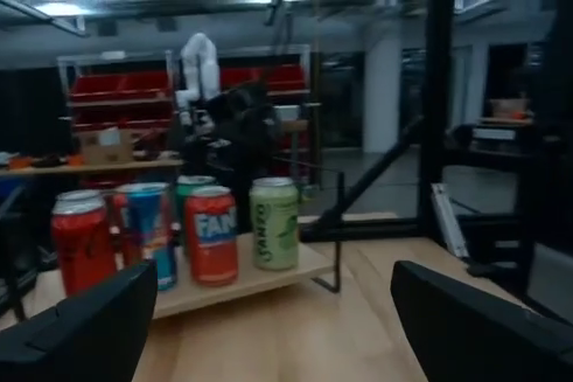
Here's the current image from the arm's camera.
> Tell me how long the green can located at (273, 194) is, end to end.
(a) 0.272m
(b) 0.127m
b
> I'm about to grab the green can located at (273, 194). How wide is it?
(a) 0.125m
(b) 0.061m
b
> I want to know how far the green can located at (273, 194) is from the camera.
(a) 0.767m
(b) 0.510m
b
